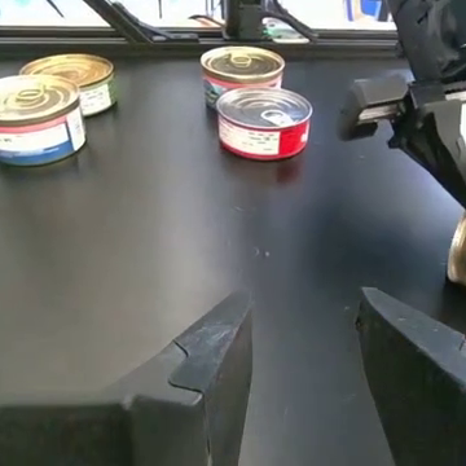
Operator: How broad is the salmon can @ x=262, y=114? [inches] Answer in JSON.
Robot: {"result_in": 3.2}
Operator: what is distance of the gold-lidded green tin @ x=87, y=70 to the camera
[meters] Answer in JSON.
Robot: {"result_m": 0.420}
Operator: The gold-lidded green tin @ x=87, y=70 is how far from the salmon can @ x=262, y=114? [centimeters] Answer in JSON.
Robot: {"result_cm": 19.3}
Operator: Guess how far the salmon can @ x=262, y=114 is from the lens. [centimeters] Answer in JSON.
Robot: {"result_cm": 37.1}
